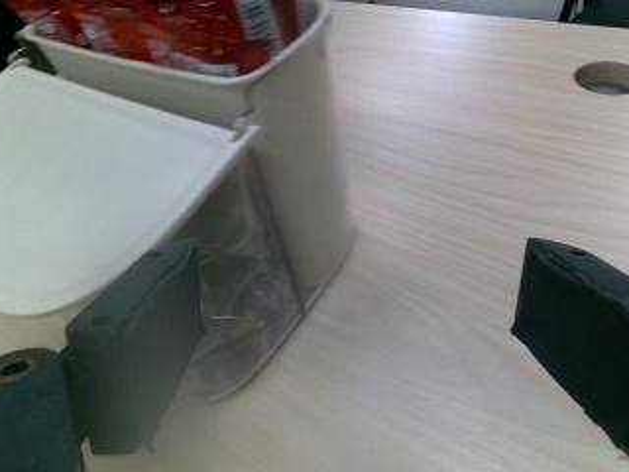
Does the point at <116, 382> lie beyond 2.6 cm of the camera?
yes

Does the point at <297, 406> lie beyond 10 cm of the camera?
yes

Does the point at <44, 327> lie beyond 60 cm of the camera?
no

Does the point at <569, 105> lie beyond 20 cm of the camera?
yes

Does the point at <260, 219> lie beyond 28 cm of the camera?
no

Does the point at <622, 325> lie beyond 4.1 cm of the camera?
yes

